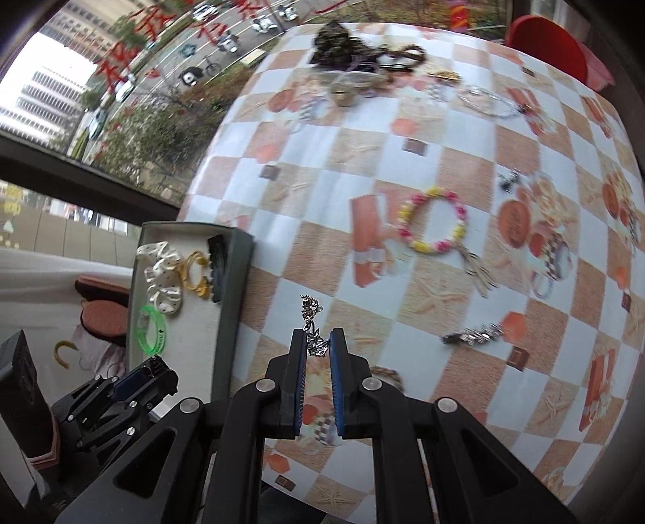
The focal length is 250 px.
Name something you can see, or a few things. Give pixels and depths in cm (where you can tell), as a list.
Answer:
- tray (194, 323): 29.4 cm
- silver chain ornament (308, 317)
- pink-and-yellow bead bracelet (433, 220)
- checked tablecloth (363, 161): 25.2 cm

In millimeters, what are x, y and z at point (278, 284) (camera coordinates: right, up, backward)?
(-41, -9, -267)

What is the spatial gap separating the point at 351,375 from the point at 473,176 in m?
0.24

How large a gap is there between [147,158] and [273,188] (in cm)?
349.3

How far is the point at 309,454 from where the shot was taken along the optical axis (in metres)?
0.23

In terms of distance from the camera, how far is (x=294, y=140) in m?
0.29

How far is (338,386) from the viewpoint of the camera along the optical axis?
0.08 m

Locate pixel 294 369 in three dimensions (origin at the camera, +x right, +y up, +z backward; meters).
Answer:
(-0.008, -0.034, -0.087)

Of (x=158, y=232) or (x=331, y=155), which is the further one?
(x=158, y=232)

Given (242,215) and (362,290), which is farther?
(242,215)

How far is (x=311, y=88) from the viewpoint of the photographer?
291mm

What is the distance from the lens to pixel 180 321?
30.4 cm

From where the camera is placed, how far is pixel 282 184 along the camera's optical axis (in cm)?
28.2

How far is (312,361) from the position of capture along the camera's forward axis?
24.3cm

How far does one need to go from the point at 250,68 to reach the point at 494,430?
267.2 cm

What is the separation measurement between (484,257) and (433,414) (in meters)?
0.20

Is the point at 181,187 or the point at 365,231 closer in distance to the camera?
the point at 365,231

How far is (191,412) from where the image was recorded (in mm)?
59
